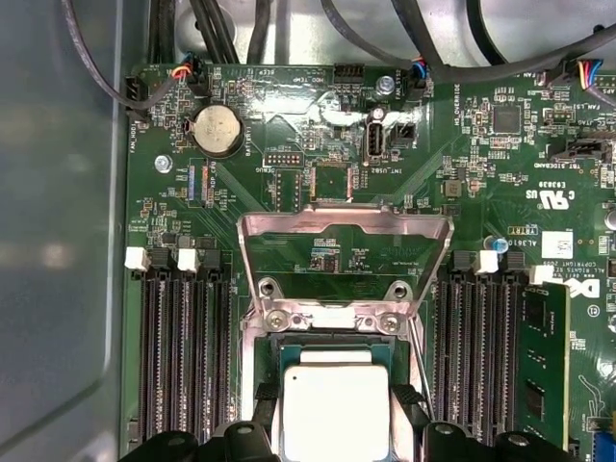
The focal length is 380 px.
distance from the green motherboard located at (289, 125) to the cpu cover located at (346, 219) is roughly 7.2 centimeters
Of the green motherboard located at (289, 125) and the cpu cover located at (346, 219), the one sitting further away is the green motherboard.
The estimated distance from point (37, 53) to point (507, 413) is 21.2 centimeters.
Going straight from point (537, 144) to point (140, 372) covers 19.4 centimeters.
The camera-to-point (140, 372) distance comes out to 16.0 centimeters.
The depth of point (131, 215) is 16.4 centimeters.
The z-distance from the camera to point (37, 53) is 11.3 centimeters.
